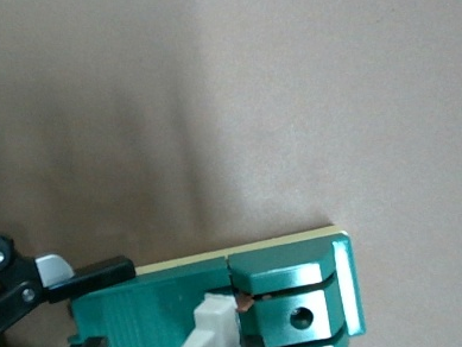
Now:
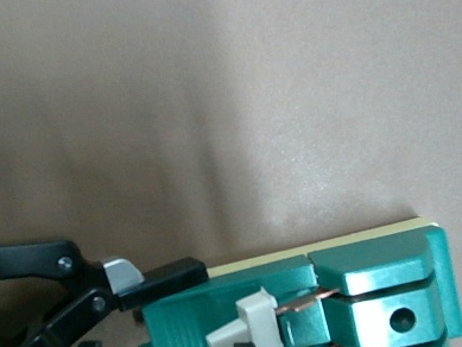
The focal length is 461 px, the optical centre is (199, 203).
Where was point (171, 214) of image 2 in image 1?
[106, 215]
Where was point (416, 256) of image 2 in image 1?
[316, 261]
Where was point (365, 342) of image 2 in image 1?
[267, 338]
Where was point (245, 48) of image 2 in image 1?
[178, 63]
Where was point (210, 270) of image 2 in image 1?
[139, 268]
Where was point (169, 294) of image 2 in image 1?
[96, 288]
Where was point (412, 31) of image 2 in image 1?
[330, 55]
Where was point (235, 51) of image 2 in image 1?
[169, 66]
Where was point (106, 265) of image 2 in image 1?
[38, 260]
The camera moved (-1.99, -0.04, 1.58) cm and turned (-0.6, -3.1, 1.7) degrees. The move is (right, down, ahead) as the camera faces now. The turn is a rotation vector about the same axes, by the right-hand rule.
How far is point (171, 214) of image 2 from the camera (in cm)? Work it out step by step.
Same point in image 1: (106, 215)
Lens distortion: small
With the camera's turn undone = (106, 215) rotated by (0.6, 3.1, -1.7) degrees = (132, 212)
Shift in x = 132 - 171 = -39 px
Pixels from centre = 132 - 199 = -67 px
Depth = (focal length × move right - pixels from centre × move ahead) / shift = (461 × (-1.99) - (-67) × 1.58) / (-39) = (-917.39 - (-105.86)) / (-39) = -811.53 / (-39) = 20.8 cm
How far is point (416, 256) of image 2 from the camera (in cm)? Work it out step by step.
Same point in image 1: (316, 261)
Lens distortion: small
With the camera's turn undone = (316, 261) rotated by (0.6, 3.1, -1.7) degrees = (344, 253)
Shift in x = 344 - 416 = -72 px
Pixels from centre = 344 - 199 = 145 px
Depth = (focal length × move right - pixels from centre × move ahead) / shift = (461 × (-1.99) - 145 × 1.58) / (-72) = (-917.39 - 229.1) / (-72) = -1146.49 / (-72) = 15.9 cm
